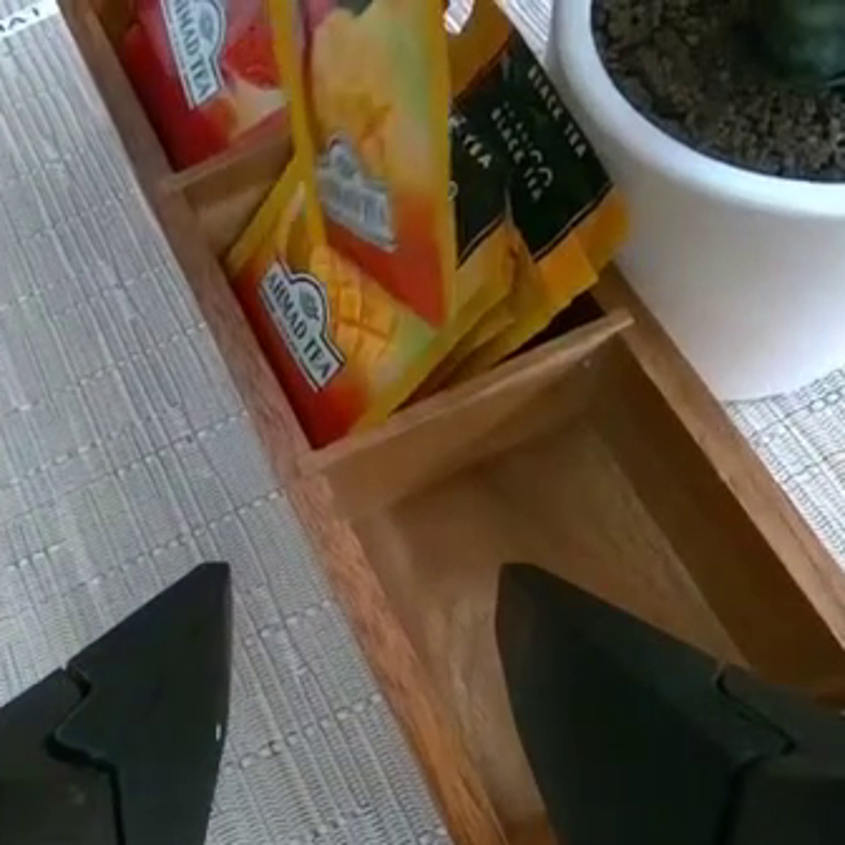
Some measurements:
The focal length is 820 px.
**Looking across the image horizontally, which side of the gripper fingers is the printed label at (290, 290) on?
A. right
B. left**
B

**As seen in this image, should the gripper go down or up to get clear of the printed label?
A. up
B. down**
B

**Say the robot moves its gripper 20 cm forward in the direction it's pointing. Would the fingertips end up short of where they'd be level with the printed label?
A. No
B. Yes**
A

